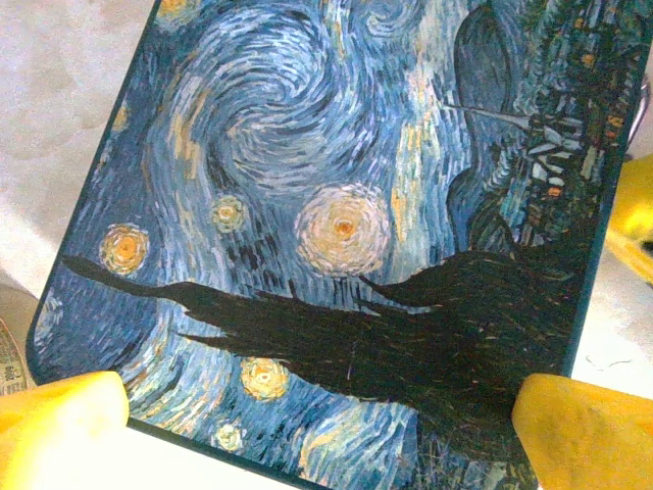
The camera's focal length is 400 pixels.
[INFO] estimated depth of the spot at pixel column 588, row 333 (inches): 6
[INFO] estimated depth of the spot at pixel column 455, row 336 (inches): 4
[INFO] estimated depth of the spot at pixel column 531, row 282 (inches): 4
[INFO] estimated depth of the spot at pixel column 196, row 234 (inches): 4
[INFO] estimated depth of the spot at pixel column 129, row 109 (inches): 4
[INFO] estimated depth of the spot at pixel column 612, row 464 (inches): 3
